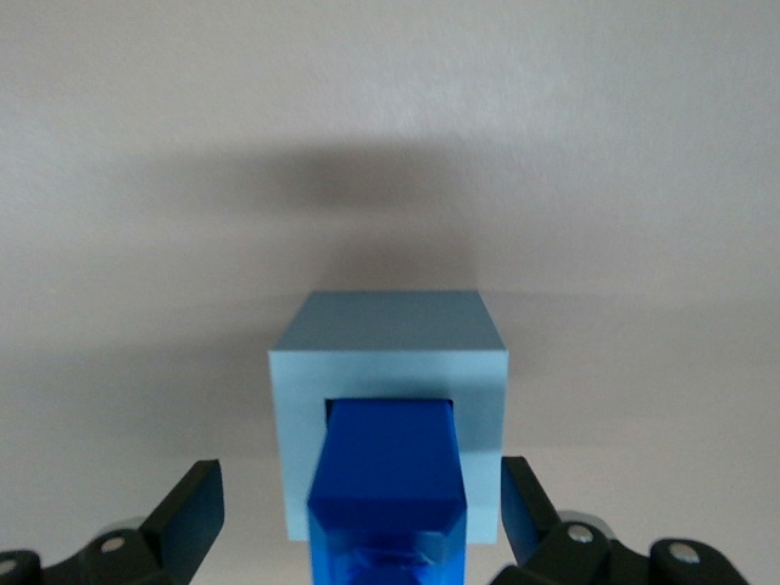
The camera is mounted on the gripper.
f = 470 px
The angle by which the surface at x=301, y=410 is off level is 0°.
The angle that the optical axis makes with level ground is 73°.
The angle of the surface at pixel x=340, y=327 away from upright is 1°.
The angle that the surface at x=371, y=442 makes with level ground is 87°.
